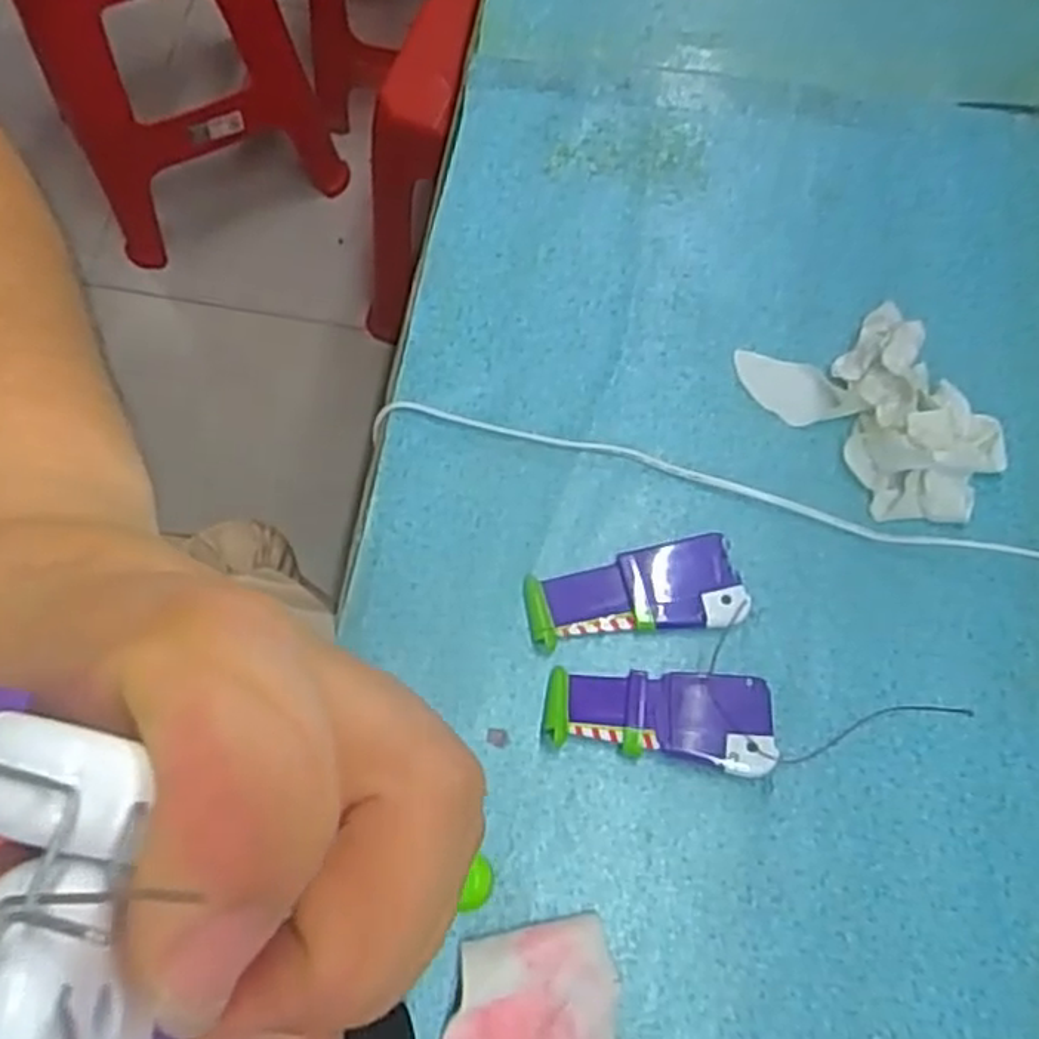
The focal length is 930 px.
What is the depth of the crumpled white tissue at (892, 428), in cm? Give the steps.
Edges: (734, 353), (1006, 465)
Physical span ≈ 17.0 cm
Span in the image = √((1006 - 734)² + (465 - 353)²) = 294 px
Distance = focal length · physical span / span in the image = 930 · 17.0 / 294 = 53.8 cm
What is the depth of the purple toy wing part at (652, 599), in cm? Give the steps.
Edges: (527, 619), (740, 578)
Physical span ≈ 12.0 cm
Span in the image = √((740 - 527)² + (619 - 578)²) = 217 px
Distance = focal length · physical span / span in the image = 930 · 12.0 / 217 = 51.4 cm
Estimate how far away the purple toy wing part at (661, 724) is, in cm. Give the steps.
Edges: (545, 697), (774, 731)
Physical span ≈ 12.2 cm
Span in the image = √((774 - 545)² + (731 - 697)²) = 232 px
Distance = focal length · physical span / span in the image = 930 · 12.2 / 232 = 48.9 cm
